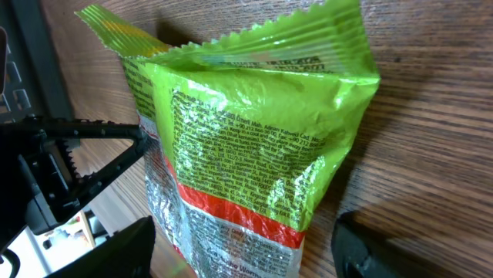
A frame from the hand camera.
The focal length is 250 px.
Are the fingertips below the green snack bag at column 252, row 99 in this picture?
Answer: Yes
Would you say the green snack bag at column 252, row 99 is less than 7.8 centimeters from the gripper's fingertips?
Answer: Yes
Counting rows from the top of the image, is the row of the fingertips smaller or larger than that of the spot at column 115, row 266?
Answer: Smaller
